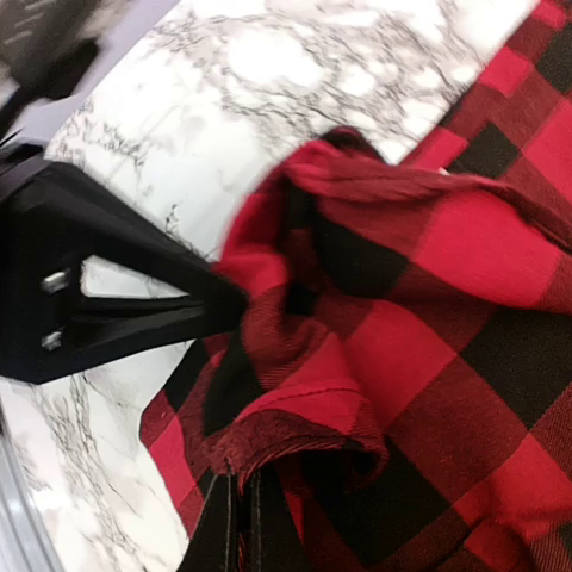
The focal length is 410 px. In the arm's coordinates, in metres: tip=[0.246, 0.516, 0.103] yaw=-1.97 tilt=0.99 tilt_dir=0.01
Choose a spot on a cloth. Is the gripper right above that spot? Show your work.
Cloth: pixel (418, 364)
Where the gripper would land: (316, 475)
Offset right in the image ≈ 0.043 m
Offset up in the image ≈ 0.037 m
Image right, in the arm's axes = (cos(yaw), sin(yaw)) = (cos(-1.97), sin(-1.97)) = (-0.389, -0.921)
Image up, in the arm's axes = (-sin(yaw), cos(yaw)) = (0.921, -0.389)
Move = offset right * image right + offset up * image up = 0.043 * (-0.389, -0.921) + 0.037 * (0.921, -0.389) = (0.017, -0.054) m
Goal = tip + move = (0.246, 0.516) + (0.017, -0.054) = (0.263, 0.462) m
Distance to move = sqrt(0.017^2 + (-0.054)^2) = 0.057 m
Lined up (within 0.02 m)? 0.057 >= 0.02, so no
